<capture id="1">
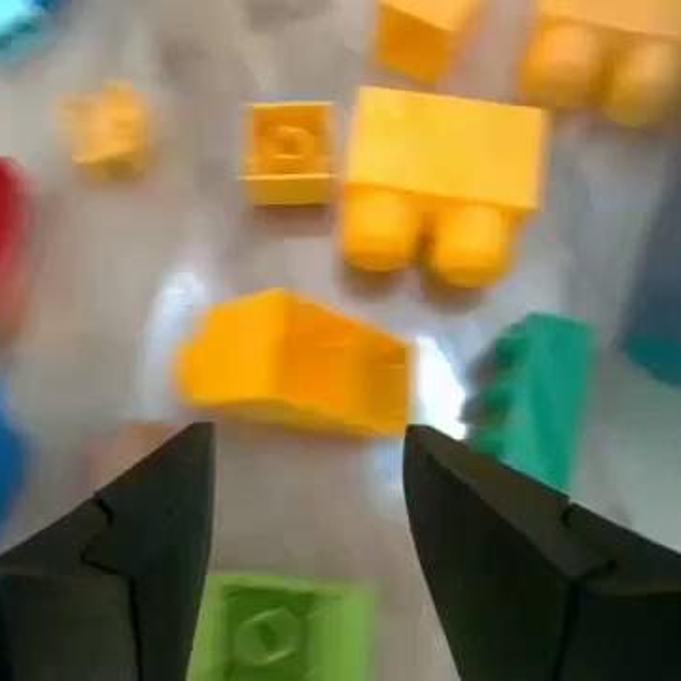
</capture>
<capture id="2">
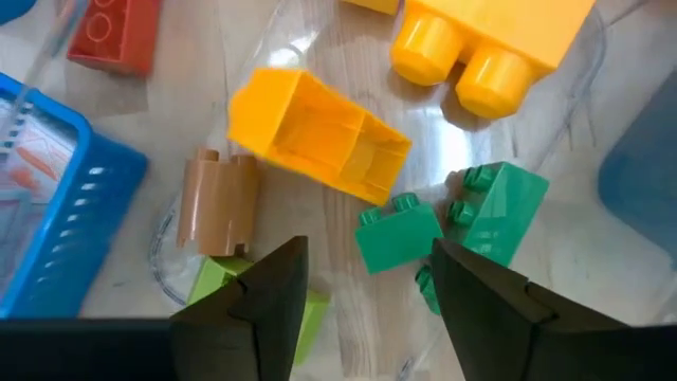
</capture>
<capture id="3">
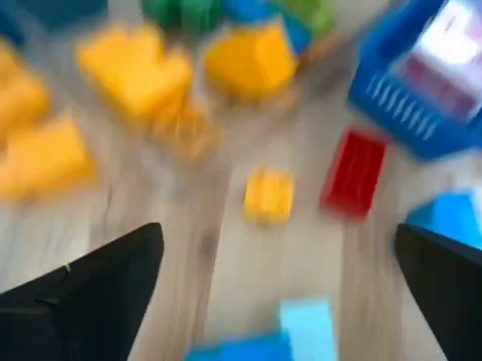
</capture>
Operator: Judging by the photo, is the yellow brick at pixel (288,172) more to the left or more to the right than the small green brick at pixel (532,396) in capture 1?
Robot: Left
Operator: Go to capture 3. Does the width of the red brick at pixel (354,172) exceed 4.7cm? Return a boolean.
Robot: False
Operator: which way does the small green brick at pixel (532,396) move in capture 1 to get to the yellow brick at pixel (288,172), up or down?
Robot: Up
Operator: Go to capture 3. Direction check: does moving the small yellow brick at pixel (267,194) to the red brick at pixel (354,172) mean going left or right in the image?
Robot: Right
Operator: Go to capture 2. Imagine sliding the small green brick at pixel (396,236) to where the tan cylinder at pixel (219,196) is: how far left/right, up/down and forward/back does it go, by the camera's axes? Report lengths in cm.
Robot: Left 7.4cm, then up 1.6cm, then forward 1.4cm
